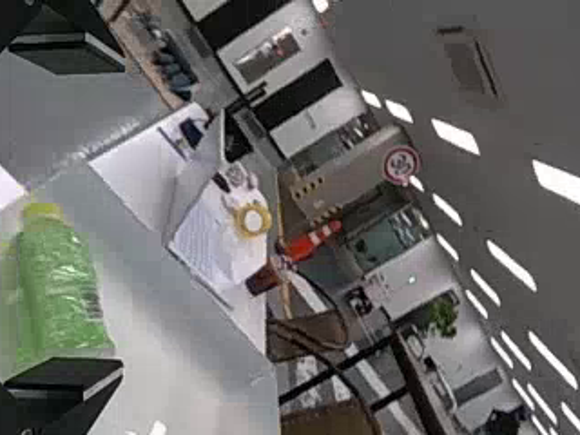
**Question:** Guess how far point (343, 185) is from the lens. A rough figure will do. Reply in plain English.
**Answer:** Point (343, 185) appears at a camera distance of 28 feet.

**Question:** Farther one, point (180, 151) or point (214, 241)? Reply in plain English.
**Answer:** Ranking point (180, 151) and point (214, 241) by depth, the farther comes out as point (180, 151).

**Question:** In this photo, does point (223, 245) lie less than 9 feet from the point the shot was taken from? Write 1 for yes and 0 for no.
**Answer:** 1

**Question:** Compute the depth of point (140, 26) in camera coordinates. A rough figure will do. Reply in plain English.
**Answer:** Point (140, 26) lies at roughly 14 feet from the camera.

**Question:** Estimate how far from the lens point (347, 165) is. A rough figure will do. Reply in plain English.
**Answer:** The distance from the camera to point (347, 165) comes out to 27 feet.

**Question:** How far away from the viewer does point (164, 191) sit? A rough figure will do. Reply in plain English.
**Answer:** The depth of point (164, 191) is 3 feet.

